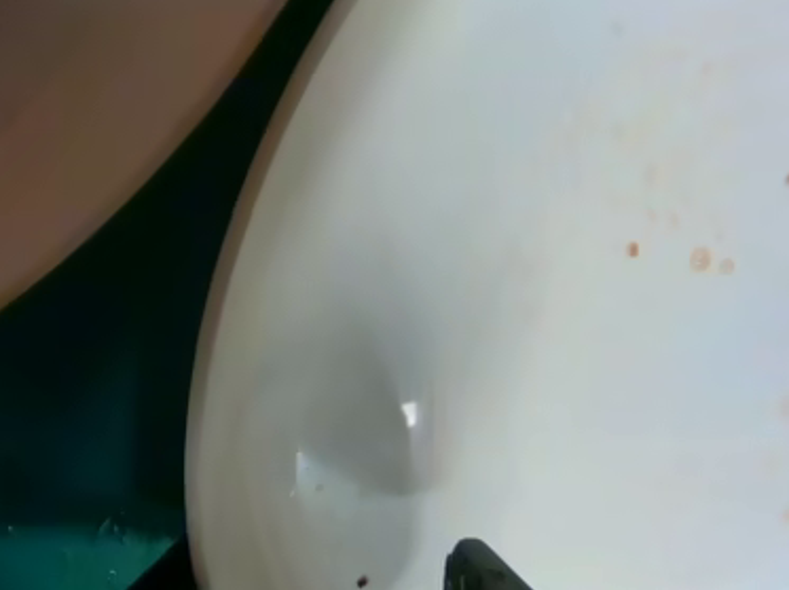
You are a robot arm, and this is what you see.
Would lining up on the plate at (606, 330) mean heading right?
Yep.
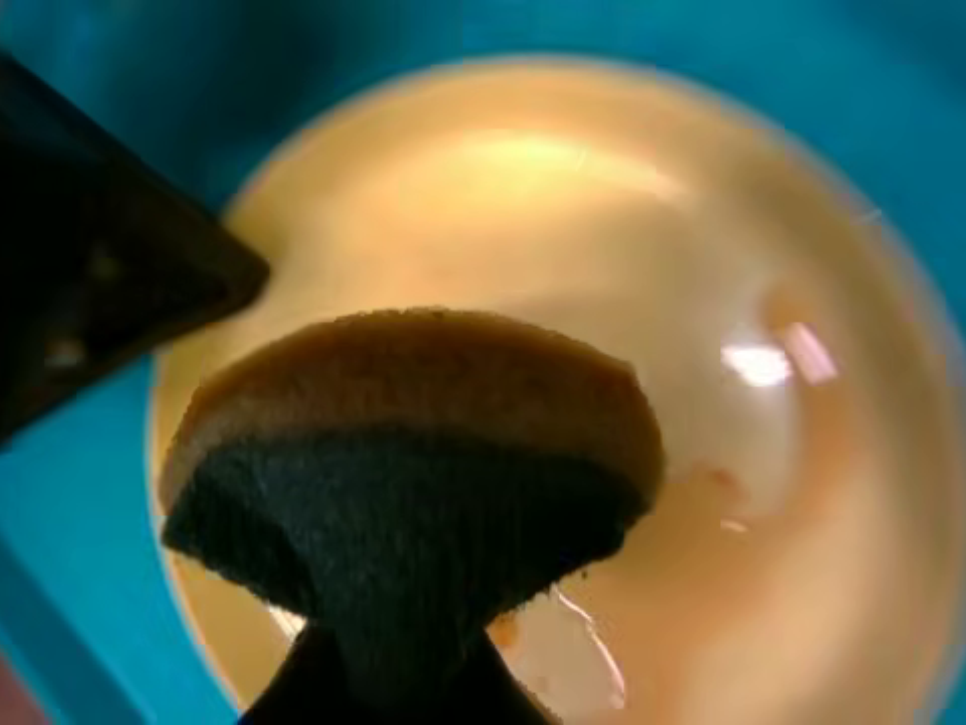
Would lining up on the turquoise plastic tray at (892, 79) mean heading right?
Yep.
